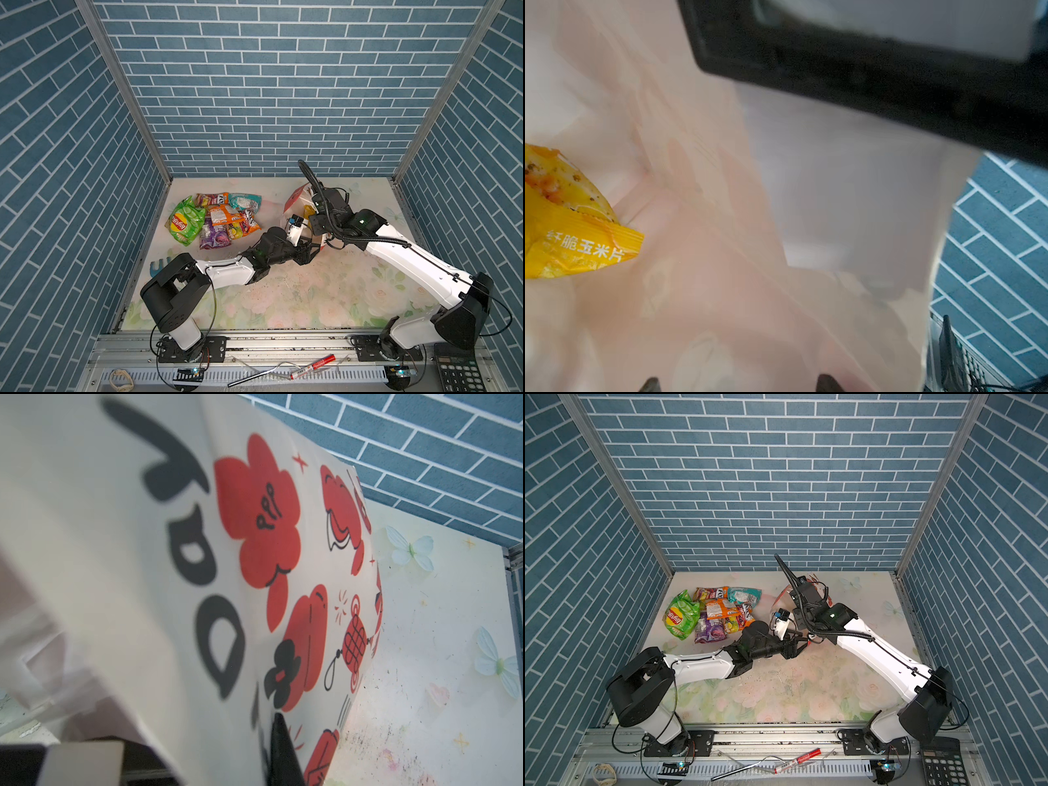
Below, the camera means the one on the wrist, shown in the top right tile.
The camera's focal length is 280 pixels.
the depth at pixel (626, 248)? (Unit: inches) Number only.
7.2
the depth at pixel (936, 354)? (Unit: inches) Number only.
20.8
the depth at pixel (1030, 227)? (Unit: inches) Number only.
21.0
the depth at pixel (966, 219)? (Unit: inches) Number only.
21.9
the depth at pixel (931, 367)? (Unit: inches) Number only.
19.3
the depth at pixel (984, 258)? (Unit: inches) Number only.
22.4
